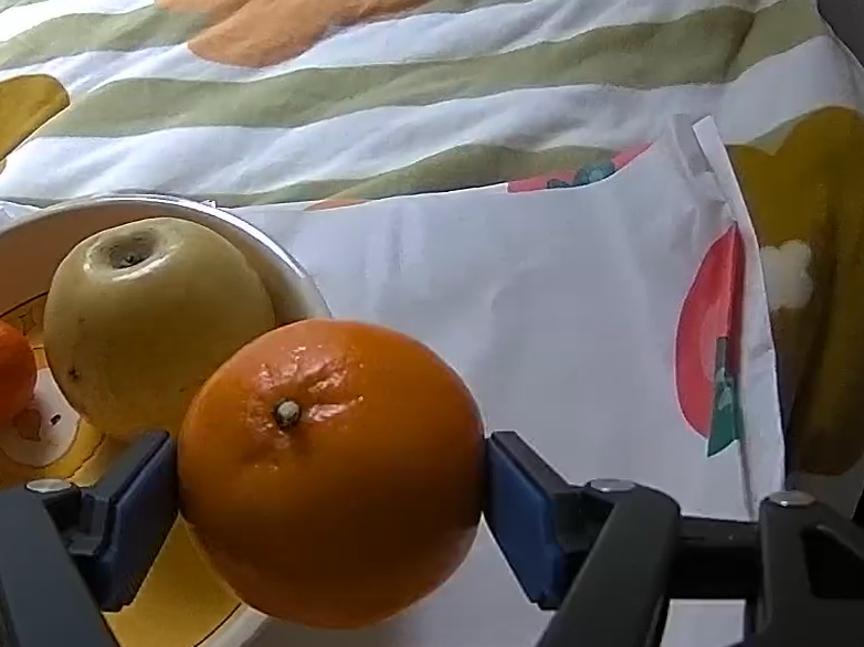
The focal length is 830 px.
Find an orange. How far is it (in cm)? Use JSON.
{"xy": [330, 468], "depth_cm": 11.3}
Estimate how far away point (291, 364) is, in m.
0.124
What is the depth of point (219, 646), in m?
0.190
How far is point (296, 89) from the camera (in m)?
0.688
